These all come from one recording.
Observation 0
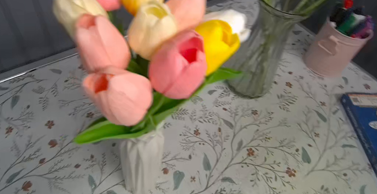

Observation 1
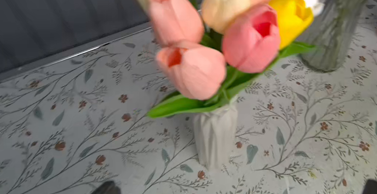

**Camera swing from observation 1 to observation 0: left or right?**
Right.

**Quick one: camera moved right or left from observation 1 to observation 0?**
Right.

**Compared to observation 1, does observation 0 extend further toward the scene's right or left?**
Right.

